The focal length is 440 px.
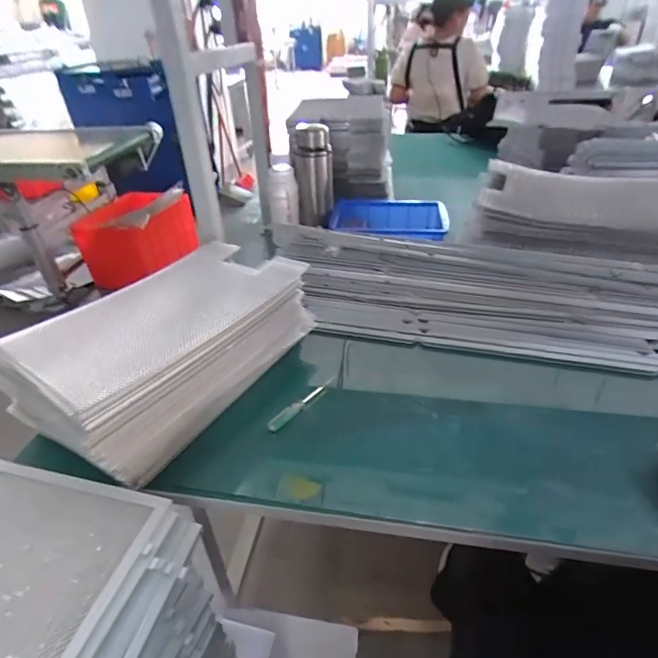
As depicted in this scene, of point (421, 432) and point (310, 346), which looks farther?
point (310, 346)

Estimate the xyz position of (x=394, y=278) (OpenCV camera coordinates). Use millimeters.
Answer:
(117, -90, 791)

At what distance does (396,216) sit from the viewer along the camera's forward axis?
1.011 meters

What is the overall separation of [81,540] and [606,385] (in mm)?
690

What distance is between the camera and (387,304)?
2.475 ft

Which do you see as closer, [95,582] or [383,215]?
[95,582]

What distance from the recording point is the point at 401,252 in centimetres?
83.2

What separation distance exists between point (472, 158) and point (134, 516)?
1646 mm

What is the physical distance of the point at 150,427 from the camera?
1.614 feet

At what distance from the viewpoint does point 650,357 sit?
634 millimetres

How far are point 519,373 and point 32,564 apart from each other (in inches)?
25.23

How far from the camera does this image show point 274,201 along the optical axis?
1.012 meters

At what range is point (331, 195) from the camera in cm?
103.2

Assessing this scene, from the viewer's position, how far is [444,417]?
2.106 feet

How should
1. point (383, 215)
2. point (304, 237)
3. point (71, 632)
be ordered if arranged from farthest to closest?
point (383, 215), point (304, 237), point (71, 632)

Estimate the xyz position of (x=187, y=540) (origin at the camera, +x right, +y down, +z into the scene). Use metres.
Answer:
(-0.143, 0.214, 0.449)

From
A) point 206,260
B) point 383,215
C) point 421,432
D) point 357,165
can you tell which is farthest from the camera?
point 357,165

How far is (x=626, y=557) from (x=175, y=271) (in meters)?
0.679

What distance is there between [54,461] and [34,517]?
175 millimetres

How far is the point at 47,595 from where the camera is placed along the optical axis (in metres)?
0.370

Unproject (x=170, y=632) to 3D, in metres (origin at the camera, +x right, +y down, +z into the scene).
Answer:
(-0.162, 0.310, 0.454)

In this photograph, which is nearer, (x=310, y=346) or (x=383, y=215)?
(x=310, y=346)

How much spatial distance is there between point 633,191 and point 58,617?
3.645ft
